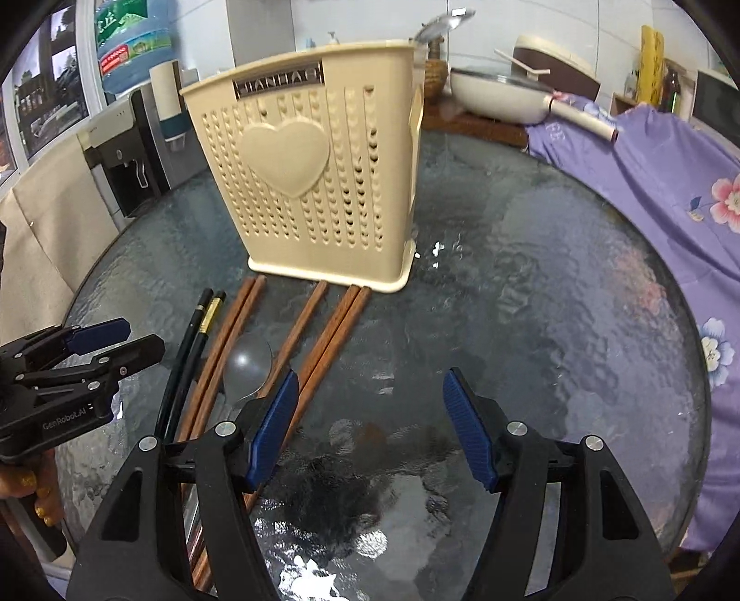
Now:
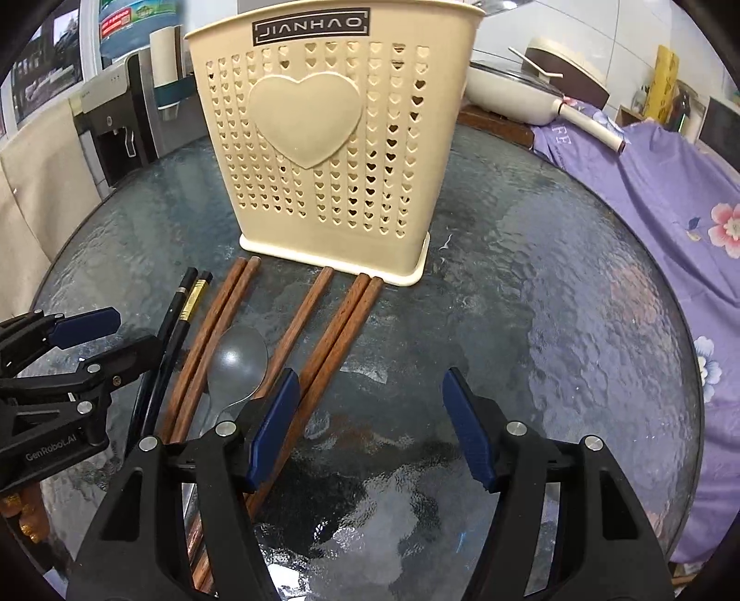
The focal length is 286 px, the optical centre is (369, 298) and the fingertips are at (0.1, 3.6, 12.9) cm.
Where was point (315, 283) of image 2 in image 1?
[312, 295]
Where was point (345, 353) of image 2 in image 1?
[338, 353]
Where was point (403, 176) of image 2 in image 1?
[372, 198]
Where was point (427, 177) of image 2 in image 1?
[393, 197]
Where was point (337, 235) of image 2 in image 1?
[328, 252]
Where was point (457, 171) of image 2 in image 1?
[453, 179]
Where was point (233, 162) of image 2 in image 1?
[234, 197]
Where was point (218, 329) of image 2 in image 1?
[231, 339]
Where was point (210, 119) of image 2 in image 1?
[211, 162]
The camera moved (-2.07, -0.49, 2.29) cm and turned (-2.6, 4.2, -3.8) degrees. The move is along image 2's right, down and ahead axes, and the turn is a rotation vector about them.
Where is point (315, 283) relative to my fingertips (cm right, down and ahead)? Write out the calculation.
Match in image 1: (312, 295)
Lens distortion: small
Corrected for the turn = (312, 295) rotated by (2.6, -4.2, 3.8) degrees = (290, 277)
Disparity in x = 290 - 315 = -25 px
Pixels from centre = 290 - 369 = -79 px
Depth = (focal length * move right - pixels from centre * move ahead) / disparity = (286 * (-2.07) - (-79) * 2.29) / (-25) = (-592.02 - (-180.91)) / (-25) = -411.11 / (-25) = 16.4 cm
Right of the camera = (x - centre x) * depth / focal length = (315 - 369) * 16.4 / 286 = -3.1 cm
Down from the camera = (y - centre y) * depth / focal length = (283 - 298) * 16.4 / 286 = -0.9 cm
Offset = (right, down, depth) - fingertips = (-3.1, -0.9, 16.4) - (0.1, 3.6, 12.9) = (-3.2, -4.5, 3.5) cm
Is that point where the fingertips would close? no
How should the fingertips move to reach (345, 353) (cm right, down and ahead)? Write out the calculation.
Match in image 1: (338, 353)
Lens distortion: small
Corrected for the turn = (338, 353) rotated by (2.6, -4.2, 3.8) degrees = (314, 337)
Disparity in x = 314 - 345 = -31 px
Pixels from centre = 314 - 369 = -55 px
Depth = (focal length * move right - pixels from centre * move ahead) / disparity = (286 * (-2.07) - (-55) * 2.29) / (-31) = (-592.02 - (-125.95)) / (-31) = -466.07 / (-31) = 15.0 cm
Right of the camera = (x - centre x) * depth / focal length = (345 - 369) * 15.0 / 286 = -1.3 cm
Down from the camera = (y - centre y) * depth / focal length = (353 - 298) * 15.0 / 286 = 2.9 cm
Offset = (right, down, depth) - fingertips = (-1.3, 2.9, 15.0) - (0.1, 3.6, 12.9) = (-1.4, -0.7, 2.1) cm
Is that point where the fingertips would close? no
